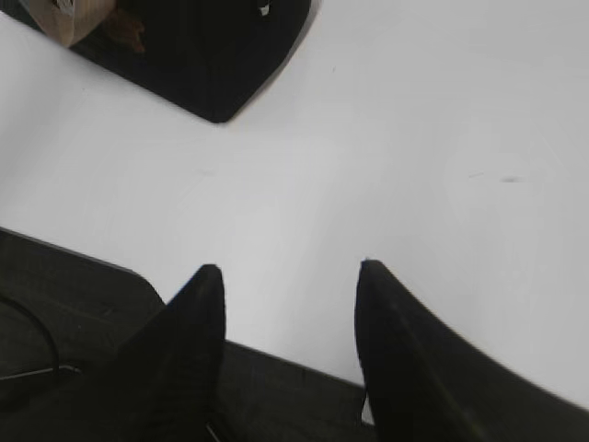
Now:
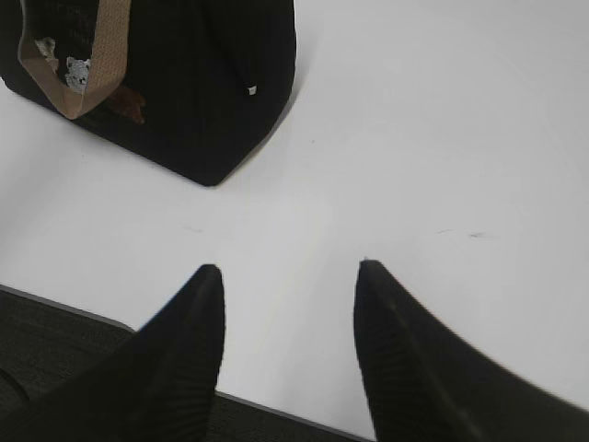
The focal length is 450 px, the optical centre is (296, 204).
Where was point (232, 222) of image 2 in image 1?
[244, 163]
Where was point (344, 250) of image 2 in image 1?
[365, 196]
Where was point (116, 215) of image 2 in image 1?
[121, 154]
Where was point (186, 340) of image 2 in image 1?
on the gripper
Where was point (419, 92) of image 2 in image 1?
[461, 6]
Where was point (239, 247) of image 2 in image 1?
[252, 190]
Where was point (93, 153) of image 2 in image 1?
[93, 83]
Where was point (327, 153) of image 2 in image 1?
[349, 83]
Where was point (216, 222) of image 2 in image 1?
[227, 163]
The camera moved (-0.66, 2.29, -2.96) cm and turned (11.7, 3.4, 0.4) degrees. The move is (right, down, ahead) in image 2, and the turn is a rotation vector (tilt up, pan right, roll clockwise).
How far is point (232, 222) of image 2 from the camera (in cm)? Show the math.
Match in image 1: (244, 163)
Lens distortion: small
Corrected for the turn = (244, 163) rotated by (-11.7, -3.4, -0.4) degrees = (217, 256)
Parallax in y = 256 - 222 = 34 px
Pixels from centre = 256 - 204 = 52 px
Depth = (focal length × move down - pixels from centre × move ahead) / parallax = (450 × 2.29 - 52 × (-2.96)) / 34 = (1030.5 - (-153.92)) / 34 = 1184.42 / 34 = 34.8 cm
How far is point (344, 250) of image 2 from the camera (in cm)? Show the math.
Match in image 1: (365, 196)
Lens distortion: small
Corrected for the turn = (365, 196) rotated by (-11.7, -3.4, -0.4) degrees = (339, 288)
Parallax in y = 288 - 250 = 38 px
Pixels from centre = 288 - 204 = 84 px
Depth = (focal length × move down - pixels from centre × move ahead) / parallax = (450 × 2.29 - 84 × (-2.96)) / 38 = (1030.5 - (-248.64)) / 38 = 1279.14 / 38 = 33.7 cm
